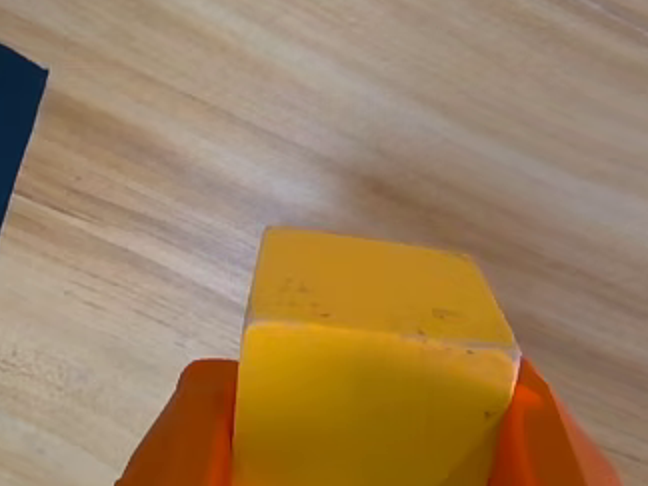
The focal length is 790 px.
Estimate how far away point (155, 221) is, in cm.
21.4
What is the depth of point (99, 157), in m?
0.211
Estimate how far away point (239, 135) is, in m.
0.205
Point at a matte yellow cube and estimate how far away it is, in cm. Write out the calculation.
Pixel: (381, 357)
Edges: (239, 379), (503, 412)
Apparent span = sqrt((503 - 239)^2 + (412 - 379)^2) = 266 px
Real span: about 4.2 cm
Distance = focal length * real span / apparent span = 790 * 4.2 / 266 = 12.5 cm
